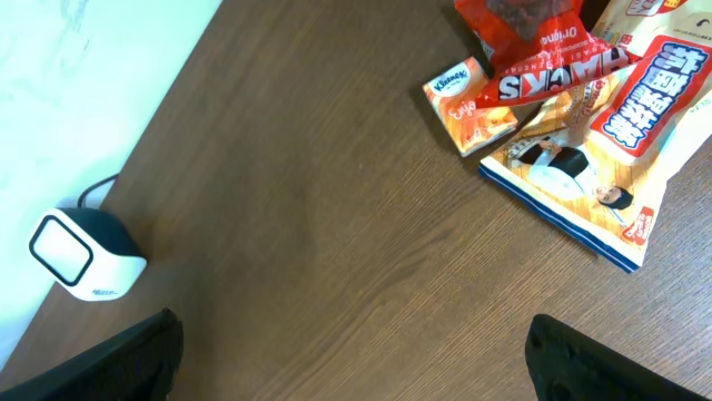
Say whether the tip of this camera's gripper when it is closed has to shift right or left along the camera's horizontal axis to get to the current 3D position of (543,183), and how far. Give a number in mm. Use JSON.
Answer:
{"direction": "right", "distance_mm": 147}

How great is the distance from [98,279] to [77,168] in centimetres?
15.9

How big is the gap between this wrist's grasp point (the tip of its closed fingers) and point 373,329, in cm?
29.4

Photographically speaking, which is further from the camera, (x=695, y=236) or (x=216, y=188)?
(x=216, y=188)

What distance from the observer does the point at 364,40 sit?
1.284 feet

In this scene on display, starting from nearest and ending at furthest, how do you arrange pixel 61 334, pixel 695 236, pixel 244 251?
pixel 695 236 < pixel 244 251 < pixel 61 334

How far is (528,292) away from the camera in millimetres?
315

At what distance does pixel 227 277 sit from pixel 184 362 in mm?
136

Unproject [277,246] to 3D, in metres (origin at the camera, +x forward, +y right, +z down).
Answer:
(0.423, -0.088, 0.055)

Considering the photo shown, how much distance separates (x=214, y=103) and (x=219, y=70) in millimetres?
43

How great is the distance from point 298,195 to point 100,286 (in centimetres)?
30.9

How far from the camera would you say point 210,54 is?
48.3 cm

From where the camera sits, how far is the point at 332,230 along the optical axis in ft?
1.296

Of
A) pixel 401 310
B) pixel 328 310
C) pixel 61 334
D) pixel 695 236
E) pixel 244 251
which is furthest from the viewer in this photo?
pixel 61 334

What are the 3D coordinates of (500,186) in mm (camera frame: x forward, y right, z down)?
(328, 134, -12)

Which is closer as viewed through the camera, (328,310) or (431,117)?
(431,117)

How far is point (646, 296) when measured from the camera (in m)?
0.281

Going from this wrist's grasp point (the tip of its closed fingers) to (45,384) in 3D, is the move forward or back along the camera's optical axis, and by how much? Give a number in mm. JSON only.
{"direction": "back", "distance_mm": 37}

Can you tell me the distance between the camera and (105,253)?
1.510 ft

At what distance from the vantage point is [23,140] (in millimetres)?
432

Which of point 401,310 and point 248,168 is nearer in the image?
point 401,310

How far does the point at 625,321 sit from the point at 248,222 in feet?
1.265

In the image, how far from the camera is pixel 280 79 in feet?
1.421

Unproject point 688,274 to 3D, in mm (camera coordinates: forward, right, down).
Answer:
(272, 255, 57)

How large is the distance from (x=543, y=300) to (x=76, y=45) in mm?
551

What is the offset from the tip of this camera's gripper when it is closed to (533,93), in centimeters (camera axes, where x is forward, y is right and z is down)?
(17.3, 13.5, -11.4)

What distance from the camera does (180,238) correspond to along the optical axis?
487mm
